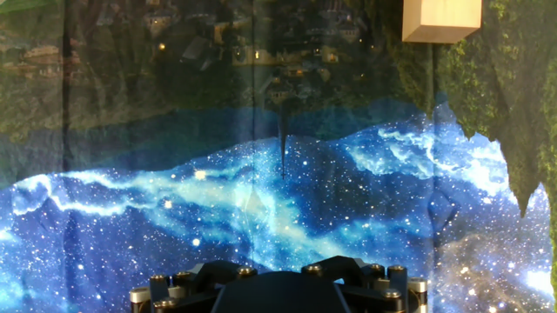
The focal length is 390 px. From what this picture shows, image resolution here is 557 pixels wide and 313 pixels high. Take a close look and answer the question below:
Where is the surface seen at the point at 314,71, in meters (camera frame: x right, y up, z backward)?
(0.037, 0.102, -0.440)

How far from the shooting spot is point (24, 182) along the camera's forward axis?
1.442 feet

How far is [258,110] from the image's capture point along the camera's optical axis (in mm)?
441

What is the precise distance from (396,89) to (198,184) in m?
0.25

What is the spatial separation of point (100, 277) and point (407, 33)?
0.43 meters

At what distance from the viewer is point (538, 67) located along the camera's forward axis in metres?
0.44

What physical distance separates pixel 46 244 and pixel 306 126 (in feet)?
1.05

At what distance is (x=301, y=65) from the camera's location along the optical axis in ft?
1.44

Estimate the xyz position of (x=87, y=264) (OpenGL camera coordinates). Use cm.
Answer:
(-21.7, -11.5, -44.2)

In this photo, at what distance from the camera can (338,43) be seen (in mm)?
440

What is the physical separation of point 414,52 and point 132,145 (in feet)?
1.09

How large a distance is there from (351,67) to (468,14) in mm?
124

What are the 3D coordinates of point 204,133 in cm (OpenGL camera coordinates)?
(-8.6, 3.3, -44.0)

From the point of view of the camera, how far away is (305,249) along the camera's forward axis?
444 mm

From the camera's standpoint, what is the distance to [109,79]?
1.439 ft

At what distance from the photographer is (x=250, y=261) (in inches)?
17.43

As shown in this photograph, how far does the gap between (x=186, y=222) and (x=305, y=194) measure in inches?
5.42

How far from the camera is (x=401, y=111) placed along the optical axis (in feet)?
1.45
